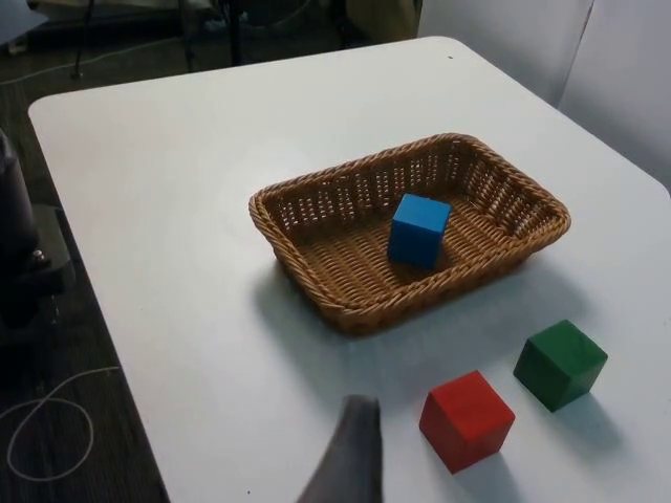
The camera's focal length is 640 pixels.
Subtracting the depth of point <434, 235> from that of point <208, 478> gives -5.5 inches.
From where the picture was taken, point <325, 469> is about 3.5 inches away.
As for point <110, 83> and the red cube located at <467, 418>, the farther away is point <110, 83>.
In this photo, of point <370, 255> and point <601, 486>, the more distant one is point <370, 255>.
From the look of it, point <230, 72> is 37.3 inches from the camera.
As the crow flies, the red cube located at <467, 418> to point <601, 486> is 5.0 inches.
